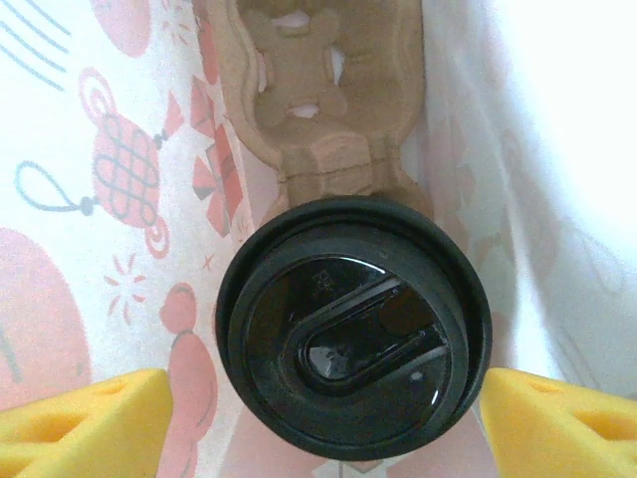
Compared with point (110, 265), the cardboard carrier at (318, 90) is farther from the lens by 10.5 centimeters.
Looking through the camera, the olive-green takeout coffee at (353, 344) is about 11.0 centimeters away.
The camera's distance to point (177, 203) comes out to 15.2 centimeters.
The z-distance from the camera to point (414, 315) is 10.5 centimeters.
The camera is separated from point (280, 273) by 10.7 centimeters.
Between point (188, 385) and point (316, 96), the more distant from the lens is point (316, 96).
